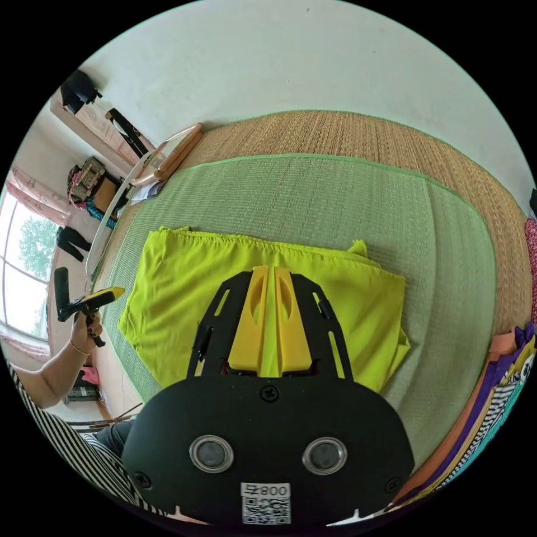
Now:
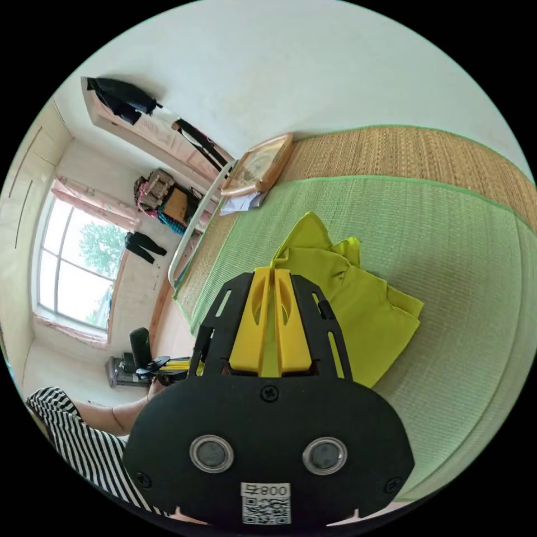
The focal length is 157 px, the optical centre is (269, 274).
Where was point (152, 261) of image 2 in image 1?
[81, 259]
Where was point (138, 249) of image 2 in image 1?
[68, 246]
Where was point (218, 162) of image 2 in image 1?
[141, 151]
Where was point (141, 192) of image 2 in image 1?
[73, 182]
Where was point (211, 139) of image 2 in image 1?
[137, 128]
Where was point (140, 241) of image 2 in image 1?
[70, 237]
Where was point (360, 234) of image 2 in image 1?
[218, 210]
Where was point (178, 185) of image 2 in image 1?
[109, 175]
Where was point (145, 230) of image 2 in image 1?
[74, 225]
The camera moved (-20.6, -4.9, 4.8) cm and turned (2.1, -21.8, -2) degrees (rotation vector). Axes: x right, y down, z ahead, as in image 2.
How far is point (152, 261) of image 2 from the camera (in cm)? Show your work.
In image 1: (81, 259)
Lens distortion: too large to triangulate
Depth by eye ≈ 262.8 cm
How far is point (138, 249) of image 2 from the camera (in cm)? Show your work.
In image 1: (68, 246)
Lens distortion: too large to triangulate
Depth by eye ≈ 231.3 cm
